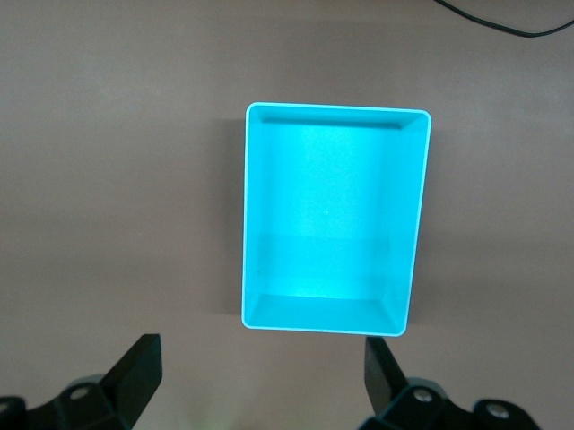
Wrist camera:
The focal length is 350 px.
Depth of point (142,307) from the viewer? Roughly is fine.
Roughly 0.60 metres from the viewpoint.
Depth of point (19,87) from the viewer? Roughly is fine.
Roughly 0.54 metres from the viewpoint.
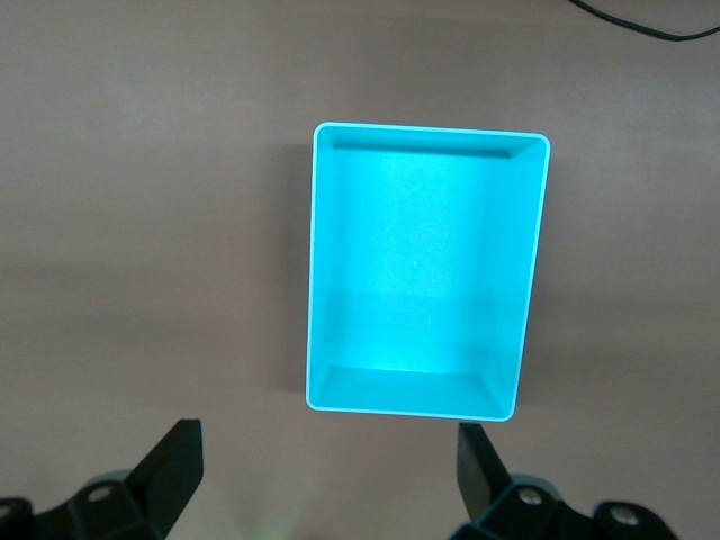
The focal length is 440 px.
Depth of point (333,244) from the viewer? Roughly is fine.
Roughly 0.55 metres from the viewpoint.
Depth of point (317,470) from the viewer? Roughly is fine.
Roughly 0.61 metres from the viewpoint.
